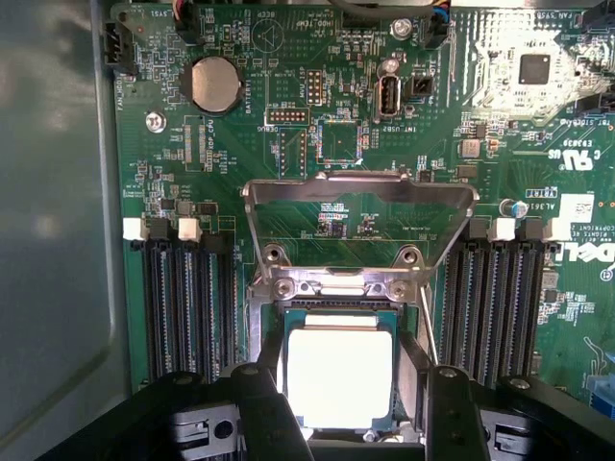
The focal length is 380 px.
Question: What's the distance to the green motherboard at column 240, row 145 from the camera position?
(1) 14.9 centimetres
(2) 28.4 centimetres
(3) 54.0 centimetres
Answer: 1

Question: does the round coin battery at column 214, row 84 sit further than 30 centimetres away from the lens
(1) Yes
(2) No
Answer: 2

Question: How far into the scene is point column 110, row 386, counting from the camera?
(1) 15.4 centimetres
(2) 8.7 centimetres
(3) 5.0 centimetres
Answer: 1

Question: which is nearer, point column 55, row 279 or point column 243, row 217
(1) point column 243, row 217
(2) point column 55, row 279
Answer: 2

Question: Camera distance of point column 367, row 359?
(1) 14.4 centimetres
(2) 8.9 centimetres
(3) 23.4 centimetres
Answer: 1

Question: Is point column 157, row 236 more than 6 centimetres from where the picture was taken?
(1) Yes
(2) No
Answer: 1

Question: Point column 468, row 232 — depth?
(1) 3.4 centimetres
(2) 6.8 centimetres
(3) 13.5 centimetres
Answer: 3

